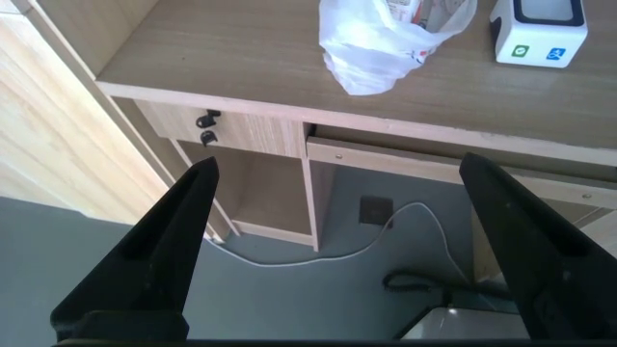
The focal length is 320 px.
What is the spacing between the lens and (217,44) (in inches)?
20.49

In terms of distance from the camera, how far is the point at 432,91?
0.448 m

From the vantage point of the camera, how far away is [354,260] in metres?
1.055

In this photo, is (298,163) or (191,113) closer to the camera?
(191,113)

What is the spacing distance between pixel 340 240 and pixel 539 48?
2.607ft

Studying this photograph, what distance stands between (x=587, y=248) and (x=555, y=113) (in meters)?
0.439

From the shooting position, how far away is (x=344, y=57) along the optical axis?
1.291 ft

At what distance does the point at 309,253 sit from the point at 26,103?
827 millimetres

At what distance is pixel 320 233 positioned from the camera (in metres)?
1.049

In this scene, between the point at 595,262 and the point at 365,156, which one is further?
the point at 365,156

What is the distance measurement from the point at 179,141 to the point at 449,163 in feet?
1.741

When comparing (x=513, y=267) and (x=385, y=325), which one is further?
(x=385, y=325)

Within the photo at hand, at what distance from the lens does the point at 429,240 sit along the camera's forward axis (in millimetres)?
1077

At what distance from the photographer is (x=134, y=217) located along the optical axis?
997 millimetres

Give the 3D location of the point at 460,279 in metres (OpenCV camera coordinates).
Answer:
(0.490, 0.325, 1.010)

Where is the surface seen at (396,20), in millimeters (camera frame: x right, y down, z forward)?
(97, -174, 343)

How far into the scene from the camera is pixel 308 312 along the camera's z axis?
978 millimetres
